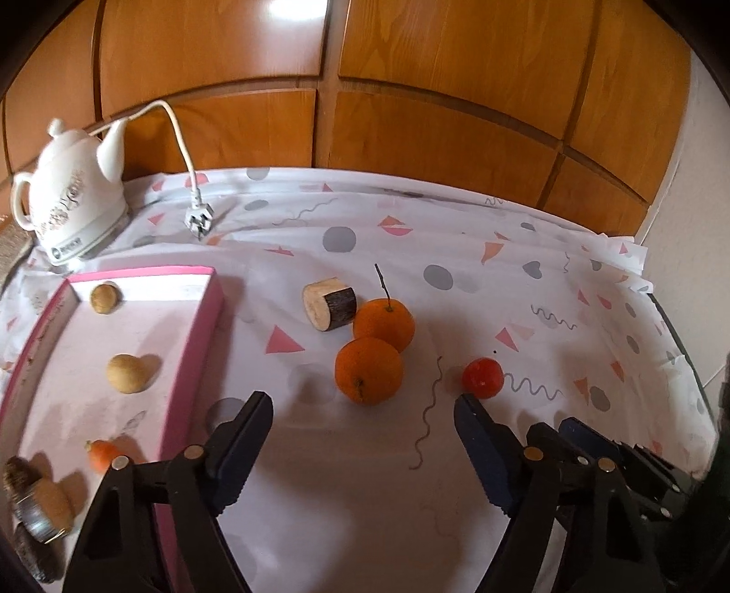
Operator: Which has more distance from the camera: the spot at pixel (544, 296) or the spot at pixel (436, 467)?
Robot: spot at pixel (544, 296)
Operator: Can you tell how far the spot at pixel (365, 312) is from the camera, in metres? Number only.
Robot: 0.177
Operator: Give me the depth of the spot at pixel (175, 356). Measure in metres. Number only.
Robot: 0.155
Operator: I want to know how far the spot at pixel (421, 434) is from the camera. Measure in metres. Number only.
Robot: 0.154
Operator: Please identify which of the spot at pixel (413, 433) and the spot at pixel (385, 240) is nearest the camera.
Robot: spot at pixel (413, 433)
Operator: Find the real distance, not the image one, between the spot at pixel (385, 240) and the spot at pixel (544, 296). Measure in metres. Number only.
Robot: 0.193
